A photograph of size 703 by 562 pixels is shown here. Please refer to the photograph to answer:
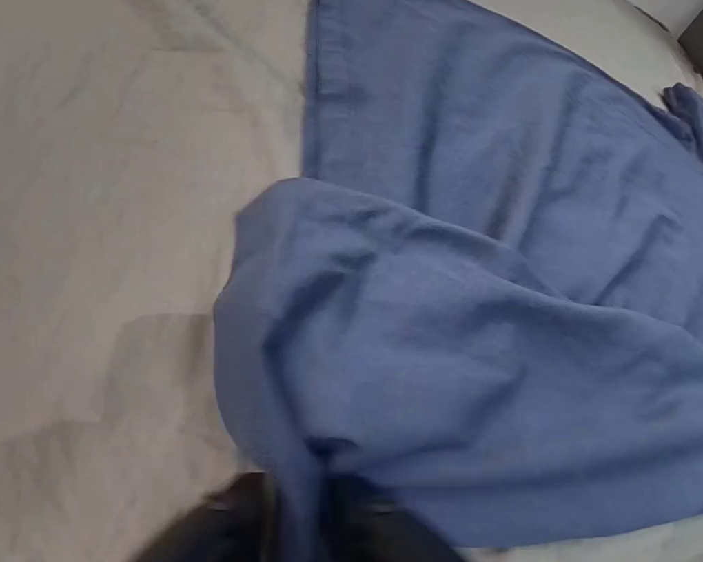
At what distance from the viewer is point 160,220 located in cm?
14.1

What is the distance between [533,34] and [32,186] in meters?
0.41

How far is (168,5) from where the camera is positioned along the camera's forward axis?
0.612 feet

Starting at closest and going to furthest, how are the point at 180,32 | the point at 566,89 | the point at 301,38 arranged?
the point at 180,32
the point at 301,38
the point at 566,89

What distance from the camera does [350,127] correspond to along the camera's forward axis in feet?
0.62

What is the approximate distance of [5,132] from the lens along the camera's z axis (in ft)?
0.42

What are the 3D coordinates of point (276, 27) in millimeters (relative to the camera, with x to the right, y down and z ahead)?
(-41, -152, 202)

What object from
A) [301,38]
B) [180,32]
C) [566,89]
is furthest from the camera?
[566,89]

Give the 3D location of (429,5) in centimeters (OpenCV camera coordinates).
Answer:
(6.8, -22.3, 26.8)

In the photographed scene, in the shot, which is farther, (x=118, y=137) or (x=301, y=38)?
(x=301, y=38)

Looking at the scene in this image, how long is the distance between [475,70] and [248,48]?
15.6cm

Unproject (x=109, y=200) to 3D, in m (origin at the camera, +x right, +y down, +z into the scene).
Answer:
(-0.096, -0.034, 0.136)

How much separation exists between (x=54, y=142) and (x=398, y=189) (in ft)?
0.53

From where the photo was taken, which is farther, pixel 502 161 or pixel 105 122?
pixel 502 161

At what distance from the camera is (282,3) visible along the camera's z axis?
0.21 metres

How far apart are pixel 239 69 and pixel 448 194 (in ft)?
0.41

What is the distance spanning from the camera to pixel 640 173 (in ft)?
0.86

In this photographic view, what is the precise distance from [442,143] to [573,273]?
0.10m

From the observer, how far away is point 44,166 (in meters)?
0.13

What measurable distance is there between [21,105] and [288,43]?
0.15 m

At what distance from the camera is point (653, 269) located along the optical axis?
0.23 metres

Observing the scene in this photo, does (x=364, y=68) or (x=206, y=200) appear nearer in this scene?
(x=206, y=200)

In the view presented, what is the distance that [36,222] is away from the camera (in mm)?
122
